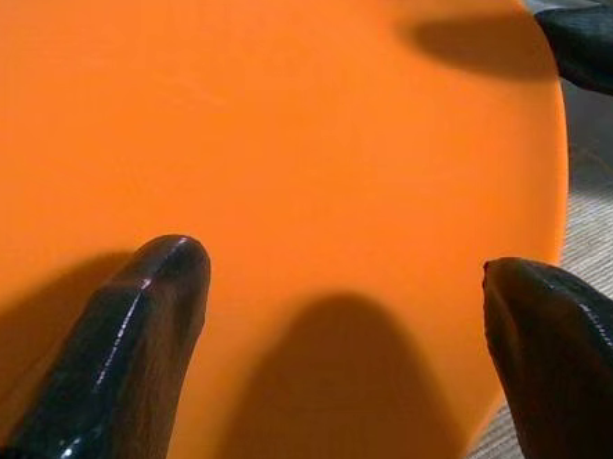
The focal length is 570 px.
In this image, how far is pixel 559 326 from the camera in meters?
0.075

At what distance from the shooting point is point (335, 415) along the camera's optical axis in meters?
0.095

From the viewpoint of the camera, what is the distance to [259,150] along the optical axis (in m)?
0.133

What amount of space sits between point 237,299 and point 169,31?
0.082 metres

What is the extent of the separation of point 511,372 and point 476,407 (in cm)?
1.7

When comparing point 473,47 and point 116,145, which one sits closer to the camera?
point 116,145

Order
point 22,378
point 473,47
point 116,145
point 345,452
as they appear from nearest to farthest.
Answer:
point 22,378 < point 345,452 < point 116,145 < point 473,47

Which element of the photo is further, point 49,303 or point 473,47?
point 473,47

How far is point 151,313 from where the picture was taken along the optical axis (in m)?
0.071

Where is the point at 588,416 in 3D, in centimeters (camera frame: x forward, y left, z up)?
(6.9, -3.4, -2.3)

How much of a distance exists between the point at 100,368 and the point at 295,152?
3.28 inches

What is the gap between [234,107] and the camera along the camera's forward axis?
0.457 feet

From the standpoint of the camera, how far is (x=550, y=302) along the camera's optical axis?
0.260 ft

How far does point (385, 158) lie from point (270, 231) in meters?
0.040

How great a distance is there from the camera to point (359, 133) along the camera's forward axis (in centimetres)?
14.5

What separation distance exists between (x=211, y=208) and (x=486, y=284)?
0.058 metres

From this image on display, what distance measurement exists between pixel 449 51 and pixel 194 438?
0.137 metres

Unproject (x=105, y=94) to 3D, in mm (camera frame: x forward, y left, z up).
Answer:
(130, 47, 32)

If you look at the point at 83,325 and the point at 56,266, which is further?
the point at 56,266

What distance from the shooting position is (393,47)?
6.69 inches

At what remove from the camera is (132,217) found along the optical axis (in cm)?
11.3

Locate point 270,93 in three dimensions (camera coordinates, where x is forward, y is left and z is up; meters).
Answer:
(0.146, 0.010, 0.035)

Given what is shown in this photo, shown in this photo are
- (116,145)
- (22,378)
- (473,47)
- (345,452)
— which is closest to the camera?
(22,378)
